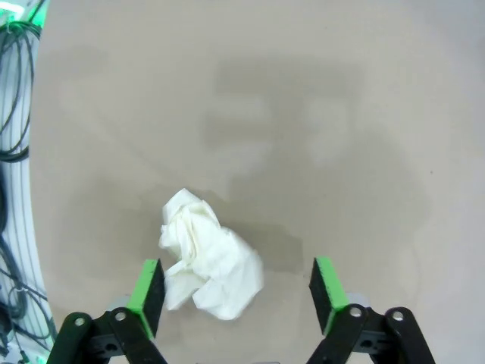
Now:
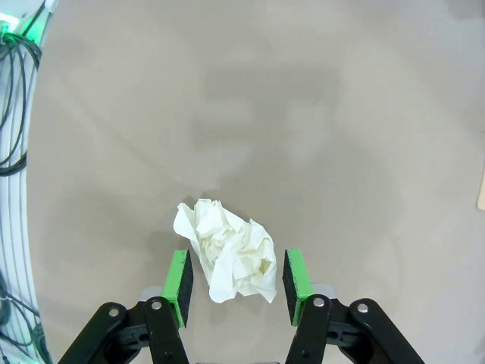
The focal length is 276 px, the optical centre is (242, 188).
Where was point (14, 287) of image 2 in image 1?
[29, 277]
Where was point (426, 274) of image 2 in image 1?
[464, 221]
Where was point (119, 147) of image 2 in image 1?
[122, 93]
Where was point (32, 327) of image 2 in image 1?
[49, 318]
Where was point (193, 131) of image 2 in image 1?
[199, 67]
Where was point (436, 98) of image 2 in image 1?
[451, 29]
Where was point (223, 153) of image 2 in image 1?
[232, 86]
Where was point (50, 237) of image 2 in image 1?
[53, 202]
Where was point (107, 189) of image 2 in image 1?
[110, 139]
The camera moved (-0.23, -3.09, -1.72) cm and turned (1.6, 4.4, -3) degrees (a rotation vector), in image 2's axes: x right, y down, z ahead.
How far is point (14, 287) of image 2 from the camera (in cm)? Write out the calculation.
In image 1: (29, 277)
Lens distortion: too large to triangulate
Estimated depth ≈ 35.0 cm
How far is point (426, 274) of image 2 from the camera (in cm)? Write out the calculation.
In image 1: (464, 221)
Lens distortion: too large to triangulate
Estimated depth ≈ 16.7 cm
